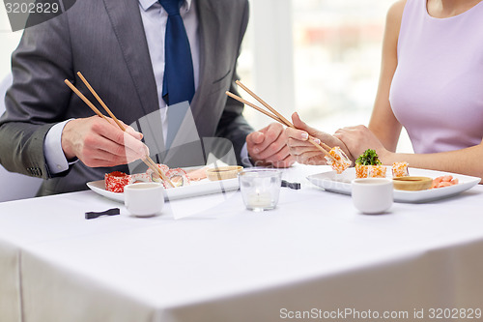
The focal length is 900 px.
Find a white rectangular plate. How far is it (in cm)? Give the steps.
Pixel: (176, 191)
Opposite edges: (89, 188), (238, 188)
Size in the image = 238 − 89 = 149 px
Real size ≈ 23.8 cm
Distance = focal length × real size ÷ size in the image = 900 × 23.8 ÷ 149 = 143.8 cm
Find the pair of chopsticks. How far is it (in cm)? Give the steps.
Pixel: (115, 119)
Opposite edges: (67, 79), (173, 187)
Size in the image = √((173 − 67)² + (187 − 79)²) = 151 px
Real size ≈ 24.0 cm
Distance = focal length × real size ÷ size in the image = 900 × 24.0 ÷ 151 = 143.0 cm
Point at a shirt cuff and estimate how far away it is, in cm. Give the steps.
Pixel: (55, 149)
Opposite edges: (55, 125), (56, 173)
Size in the image = √((56 − 55)² + (173 − 125)²) = 48 px
Real size ≈ 8.3 cm
Distance = focal length × real size ÷ size in the image = 900 × 8.3 ÷ 48 = 155.6 cm
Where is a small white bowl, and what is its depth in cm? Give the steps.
Pixel: (144, 198)
Opposite edges: (124, 198), (163, 198)
Size in the image = 163 − 124 = 39 px
Real size ≈ 5.7 cm
Distance = focal length × real size ÷ size in the image = 900 × 5.7 ÷ 39 = 131.5 cm
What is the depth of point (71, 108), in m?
1.761
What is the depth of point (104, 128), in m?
1.395
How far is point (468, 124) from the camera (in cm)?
163.7
